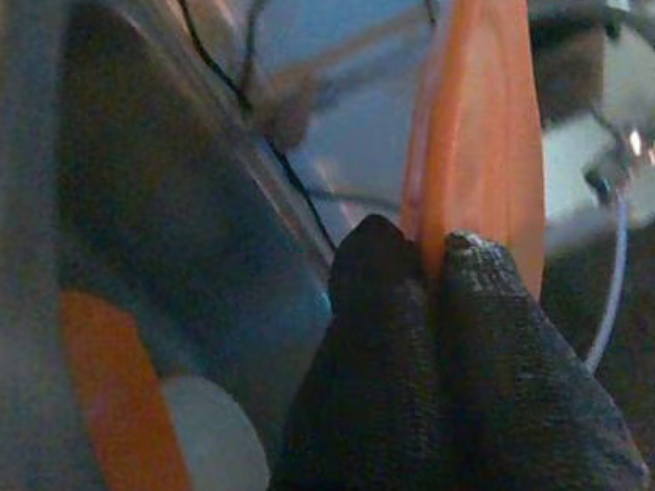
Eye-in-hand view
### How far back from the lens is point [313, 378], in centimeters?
6.9 cm

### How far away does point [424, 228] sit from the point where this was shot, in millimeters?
87 mm

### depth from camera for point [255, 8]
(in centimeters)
50.9 cm

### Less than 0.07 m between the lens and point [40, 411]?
no

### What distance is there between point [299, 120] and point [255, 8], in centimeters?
9.9 cm

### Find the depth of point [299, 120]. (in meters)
0.509 m

